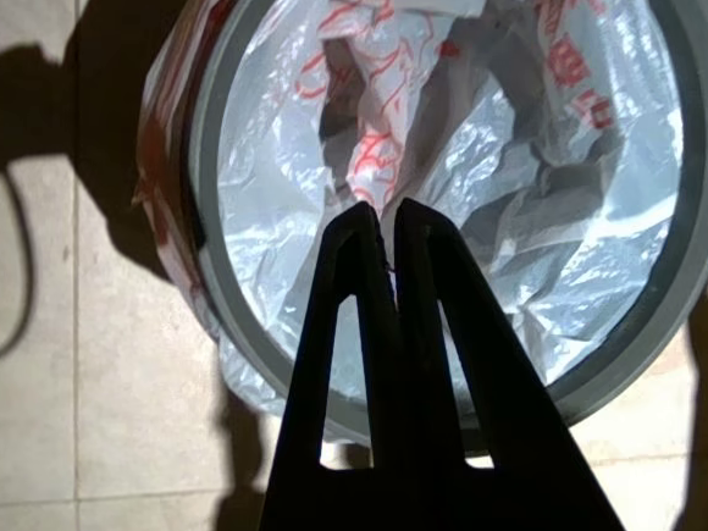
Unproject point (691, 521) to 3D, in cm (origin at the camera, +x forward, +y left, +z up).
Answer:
(79.8, -33.1, -25.4)

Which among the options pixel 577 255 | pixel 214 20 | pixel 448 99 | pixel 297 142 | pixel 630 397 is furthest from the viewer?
pixel 630 397

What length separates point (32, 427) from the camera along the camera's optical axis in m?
0.58

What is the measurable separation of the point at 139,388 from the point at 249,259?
1.070 feet

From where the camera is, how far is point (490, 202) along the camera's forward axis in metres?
0.43

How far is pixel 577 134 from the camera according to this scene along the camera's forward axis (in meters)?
0.38

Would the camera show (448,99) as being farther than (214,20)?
Yes

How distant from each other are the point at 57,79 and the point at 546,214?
1.146 ft

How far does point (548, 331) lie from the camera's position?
38.4cm

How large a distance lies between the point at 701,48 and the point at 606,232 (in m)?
0.09

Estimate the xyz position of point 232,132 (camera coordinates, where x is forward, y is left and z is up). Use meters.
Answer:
(0.301, 0.047, 0.051)

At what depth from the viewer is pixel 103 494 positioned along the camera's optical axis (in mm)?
609

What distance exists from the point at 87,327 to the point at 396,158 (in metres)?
0.28

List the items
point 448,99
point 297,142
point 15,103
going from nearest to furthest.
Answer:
point 297,142
point 448,99
point 15,103

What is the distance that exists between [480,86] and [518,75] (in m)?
0.03

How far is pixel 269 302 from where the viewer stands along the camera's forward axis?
0.32 meters

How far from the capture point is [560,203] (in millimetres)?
390

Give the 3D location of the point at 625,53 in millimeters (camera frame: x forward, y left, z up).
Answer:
(368, -123, 97)

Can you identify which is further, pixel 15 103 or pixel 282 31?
pixel 15 103

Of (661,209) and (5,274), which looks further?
(5,274)

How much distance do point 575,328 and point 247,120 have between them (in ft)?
0.62

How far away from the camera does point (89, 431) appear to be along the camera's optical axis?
1.960ft

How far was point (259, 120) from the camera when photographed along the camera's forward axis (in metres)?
0.31
